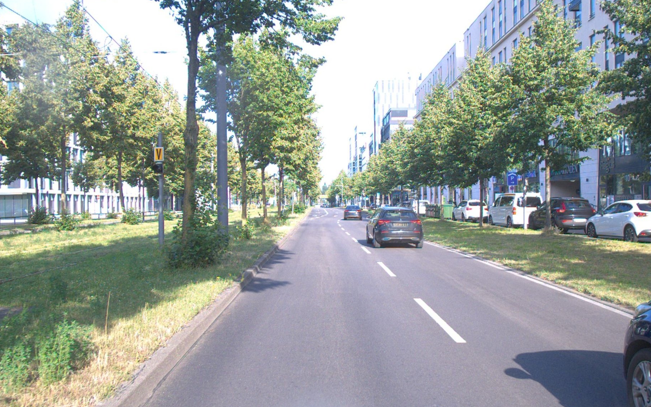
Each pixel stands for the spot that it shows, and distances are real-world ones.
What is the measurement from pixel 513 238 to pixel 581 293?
12939 millimetres

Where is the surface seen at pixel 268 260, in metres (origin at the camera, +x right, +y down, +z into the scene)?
(-1.55, 1.48, 15.79)

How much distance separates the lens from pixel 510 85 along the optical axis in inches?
855

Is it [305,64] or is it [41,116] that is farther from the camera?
[41,116]

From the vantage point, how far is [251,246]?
62.8 ft

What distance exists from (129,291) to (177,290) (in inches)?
38.5

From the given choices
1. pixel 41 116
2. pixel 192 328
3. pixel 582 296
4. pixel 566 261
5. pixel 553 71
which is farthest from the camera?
pixel 41 116

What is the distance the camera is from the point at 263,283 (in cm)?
1157

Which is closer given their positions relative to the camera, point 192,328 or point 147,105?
point 192,328

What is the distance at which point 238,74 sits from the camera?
2221 centimetres

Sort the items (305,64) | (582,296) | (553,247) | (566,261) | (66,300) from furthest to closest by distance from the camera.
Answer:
(553,247)
(566,261)
(305,64)
(582,296)
(66,300)

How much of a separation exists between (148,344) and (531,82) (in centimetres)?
1950

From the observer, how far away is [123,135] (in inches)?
1653

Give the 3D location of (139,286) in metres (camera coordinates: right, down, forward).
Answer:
(-3.18, 1.36, 9.93)

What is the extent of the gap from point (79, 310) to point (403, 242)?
13.1 metres

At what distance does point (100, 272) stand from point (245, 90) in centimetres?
1174

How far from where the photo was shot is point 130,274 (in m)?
12.7

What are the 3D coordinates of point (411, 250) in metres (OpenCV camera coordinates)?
(2.95, 1.54, 19.91)

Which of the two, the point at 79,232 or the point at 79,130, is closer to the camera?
the point at 79,232

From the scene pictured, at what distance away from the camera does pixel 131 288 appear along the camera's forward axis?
9953 millimetres

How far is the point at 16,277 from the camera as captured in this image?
1223 cm

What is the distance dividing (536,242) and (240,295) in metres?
13.9

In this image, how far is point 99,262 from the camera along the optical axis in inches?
587
